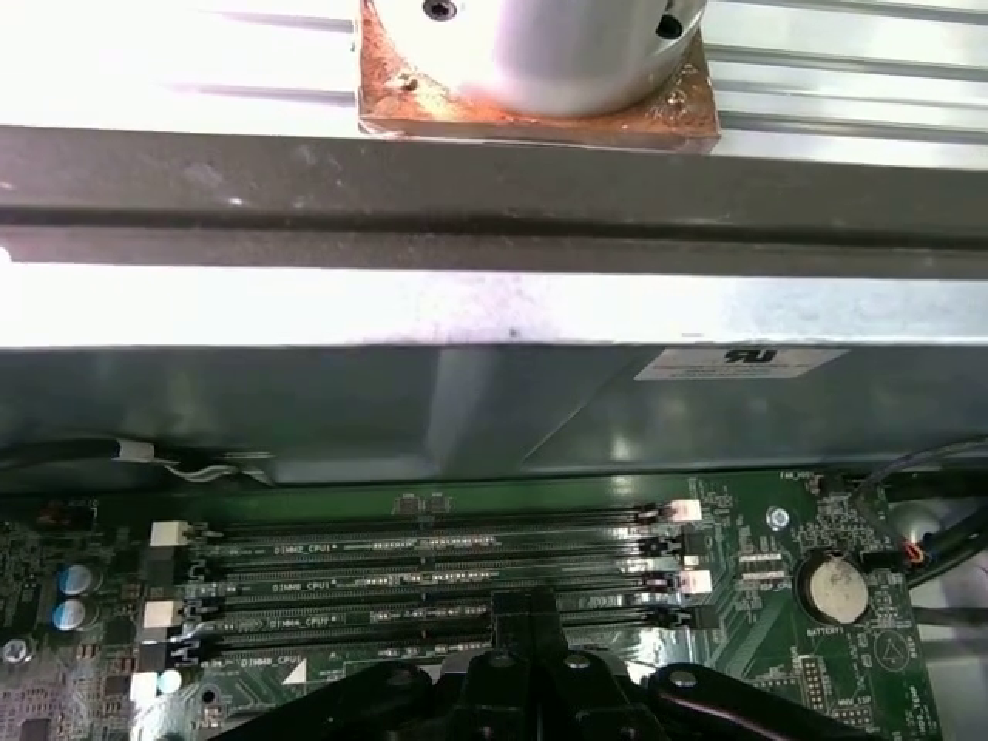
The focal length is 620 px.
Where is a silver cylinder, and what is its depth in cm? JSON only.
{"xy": [536, 57], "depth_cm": 23.4}
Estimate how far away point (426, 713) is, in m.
0.101
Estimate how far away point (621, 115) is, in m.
0.264
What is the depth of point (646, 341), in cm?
5.2
